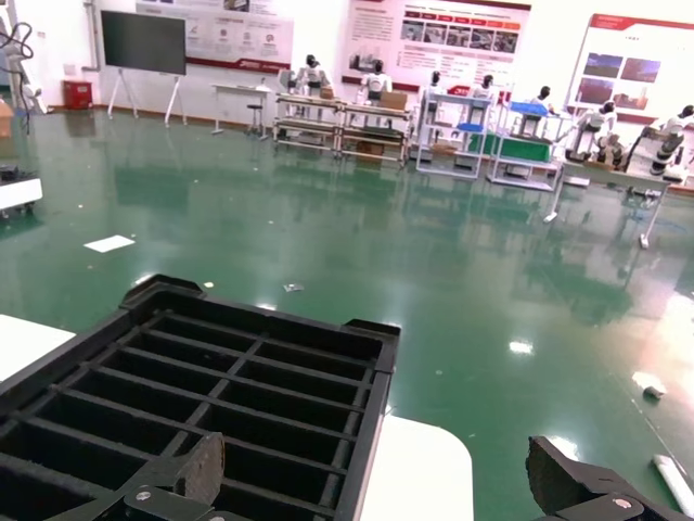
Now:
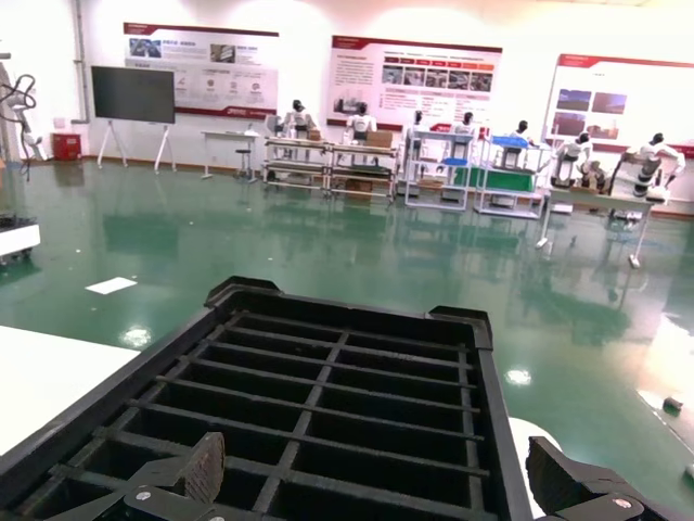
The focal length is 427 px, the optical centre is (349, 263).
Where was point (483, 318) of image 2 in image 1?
[396, 334]
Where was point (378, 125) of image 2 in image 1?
[394, 85]
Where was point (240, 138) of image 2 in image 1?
[251, 93]
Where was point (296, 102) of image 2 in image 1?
[310, 57]
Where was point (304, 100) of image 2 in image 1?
[318, 55]
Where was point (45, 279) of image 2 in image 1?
[46, 234]
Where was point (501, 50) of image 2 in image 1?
[529, 7]
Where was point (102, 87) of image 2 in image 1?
[111, 33]
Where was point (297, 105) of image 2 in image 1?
[311, 61]
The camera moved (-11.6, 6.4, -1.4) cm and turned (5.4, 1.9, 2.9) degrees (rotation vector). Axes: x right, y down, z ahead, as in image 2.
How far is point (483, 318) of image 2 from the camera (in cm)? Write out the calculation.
In image 1: (396, 334)
Lens distortion: small
Without the rotation = (396, 334) rotated by (-5.4, -1.9, -2.9) degrees = (387, 374)
Shift in x = 387 - 483 = -96 px
Pixels from centre = 387 - 349 = 38 px
Depth = (focal length * move right - pixels from centre * move ahead) / shift = (427 * (-11.6) - 38 * (-1.4)) / (-96) = (-4953.2 - (-53.2)) / (-96) = -4900 / (-96) = 51.0 cm
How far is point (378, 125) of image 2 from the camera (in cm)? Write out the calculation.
In image 1: (394, 85)
Lens distortion: small
Without the rotation = (394, 85) rotated by (-5.4, -1.9, -2.9) degrees = (371, 129)
Shift in x = 371 - 378 = -7 px, too small to triangulate
Estimated depth: about 697.6 cm
